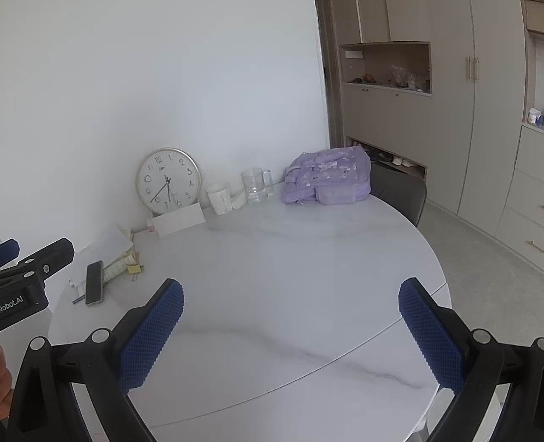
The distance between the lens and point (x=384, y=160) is 2488 millimeters.
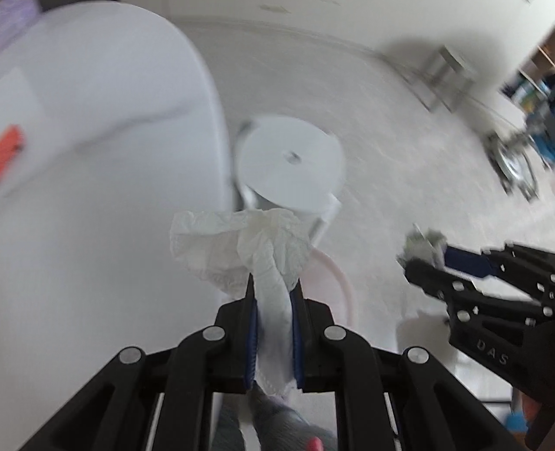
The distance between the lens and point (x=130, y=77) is 267 millimeters.
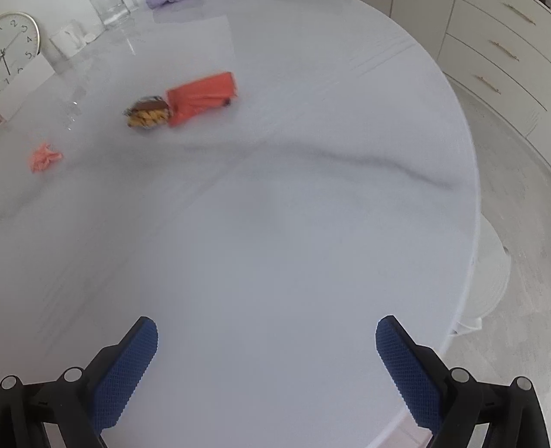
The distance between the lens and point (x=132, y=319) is 182 millimeters.
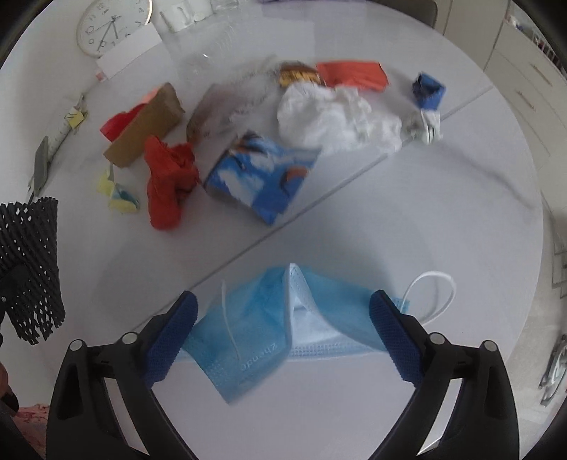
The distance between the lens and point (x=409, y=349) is 65 millimeters.
